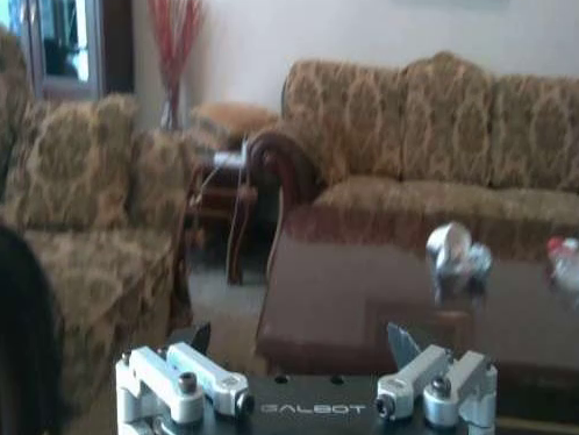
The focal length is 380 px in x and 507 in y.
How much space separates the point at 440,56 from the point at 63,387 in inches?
100.15

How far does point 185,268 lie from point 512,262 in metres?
1.132

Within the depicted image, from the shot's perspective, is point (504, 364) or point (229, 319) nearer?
point (504, 364)

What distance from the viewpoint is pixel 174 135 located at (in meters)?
1.497

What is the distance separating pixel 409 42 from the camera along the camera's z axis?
8.731ft

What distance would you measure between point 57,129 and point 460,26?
2.521m

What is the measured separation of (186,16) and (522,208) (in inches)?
89.41

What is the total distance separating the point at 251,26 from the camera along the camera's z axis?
2.710 m

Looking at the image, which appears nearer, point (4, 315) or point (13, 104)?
point (4, 315)

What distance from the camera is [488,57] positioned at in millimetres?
2637

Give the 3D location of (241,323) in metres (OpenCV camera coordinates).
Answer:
(-0.228, 0.371, 1.764)

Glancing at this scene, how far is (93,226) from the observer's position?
1246 mm

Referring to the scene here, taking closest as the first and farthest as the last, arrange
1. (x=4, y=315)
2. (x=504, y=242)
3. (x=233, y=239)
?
(x=4, y=315), (x=504, y=242), (x=233, y=239)

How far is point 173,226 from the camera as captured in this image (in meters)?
1.370

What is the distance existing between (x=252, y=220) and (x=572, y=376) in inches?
60.86

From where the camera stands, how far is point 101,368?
88.7 centimetres

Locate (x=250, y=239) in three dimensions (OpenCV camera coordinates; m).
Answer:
(-0.215, 0.086, 2.051)

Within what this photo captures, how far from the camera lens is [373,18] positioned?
2.651 m

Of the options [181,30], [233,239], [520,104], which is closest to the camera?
[233,239]

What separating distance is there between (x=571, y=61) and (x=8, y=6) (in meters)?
3.803

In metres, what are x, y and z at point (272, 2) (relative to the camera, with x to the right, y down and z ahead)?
(-0.125, -1.154, 2.676)

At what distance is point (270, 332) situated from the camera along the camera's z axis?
69.5 centimetres

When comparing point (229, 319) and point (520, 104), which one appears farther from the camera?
point (520, 104)
